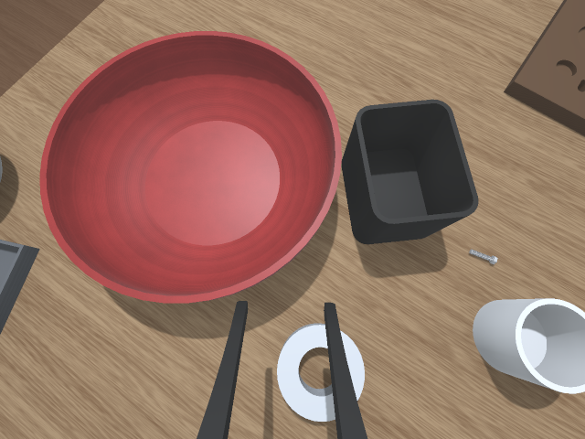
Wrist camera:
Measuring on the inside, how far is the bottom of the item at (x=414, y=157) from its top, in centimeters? 6.5 centimetres.
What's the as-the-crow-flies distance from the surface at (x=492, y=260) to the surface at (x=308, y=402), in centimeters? 18.6 centimetres.
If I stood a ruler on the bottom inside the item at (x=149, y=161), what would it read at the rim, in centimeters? 5.6 centimetres.
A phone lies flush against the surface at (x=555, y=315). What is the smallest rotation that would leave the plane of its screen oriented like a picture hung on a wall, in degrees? 0°.
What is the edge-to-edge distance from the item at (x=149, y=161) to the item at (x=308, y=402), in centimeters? 4.9 centimetres.
